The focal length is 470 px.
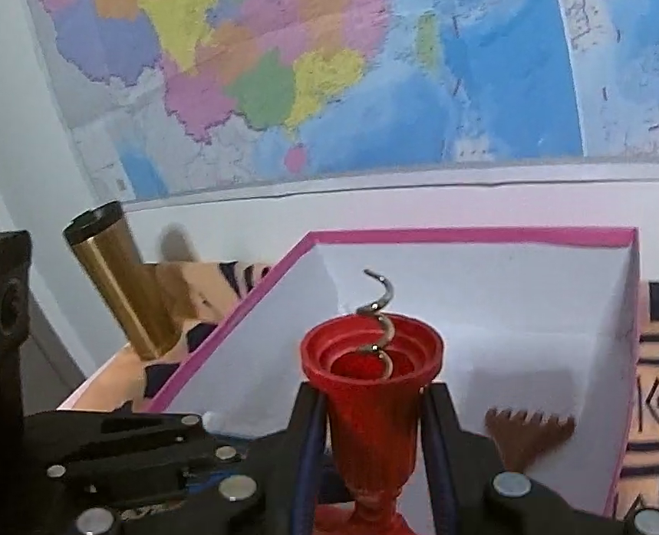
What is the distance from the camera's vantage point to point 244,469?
0.285 feet

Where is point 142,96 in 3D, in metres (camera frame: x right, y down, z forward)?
(-0.246, -0.221, 0.552)

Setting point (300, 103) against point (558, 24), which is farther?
point (300, 103)

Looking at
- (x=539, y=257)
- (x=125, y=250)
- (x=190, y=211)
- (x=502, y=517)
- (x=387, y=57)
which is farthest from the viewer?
(x=190, y=211)

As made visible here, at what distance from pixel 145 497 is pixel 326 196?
0.370m

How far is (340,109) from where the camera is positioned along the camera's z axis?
1.331 feet

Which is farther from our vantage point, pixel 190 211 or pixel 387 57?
pixel 190 211

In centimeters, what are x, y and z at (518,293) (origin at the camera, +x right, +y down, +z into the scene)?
(15.0, 2.0, 35.7)

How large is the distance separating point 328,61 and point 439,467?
0.370m

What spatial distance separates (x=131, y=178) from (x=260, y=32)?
367 mm

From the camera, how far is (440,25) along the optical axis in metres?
0.313

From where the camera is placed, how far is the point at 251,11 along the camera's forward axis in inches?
15.57

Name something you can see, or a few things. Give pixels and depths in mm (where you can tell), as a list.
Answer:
- pink box (624, 335)
- red corkscrew (371, 404): 107 mm

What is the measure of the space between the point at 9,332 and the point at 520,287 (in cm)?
34.1

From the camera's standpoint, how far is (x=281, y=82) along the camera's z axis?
424 millimetres

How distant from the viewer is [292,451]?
0.090m

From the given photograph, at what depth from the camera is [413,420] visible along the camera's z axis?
0.365ft

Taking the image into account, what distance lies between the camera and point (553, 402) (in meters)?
0.306
